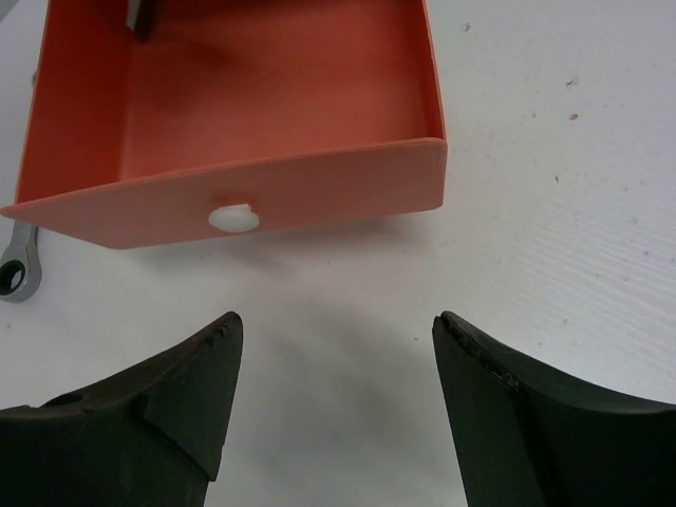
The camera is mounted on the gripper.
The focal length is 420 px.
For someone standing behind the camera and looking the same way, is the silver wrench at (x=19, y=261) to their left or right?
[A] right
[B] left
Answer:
B
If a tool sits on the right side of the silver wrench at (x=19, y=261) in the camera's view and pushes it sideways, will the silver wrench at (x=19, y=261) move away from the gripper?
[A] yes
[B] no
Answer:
A
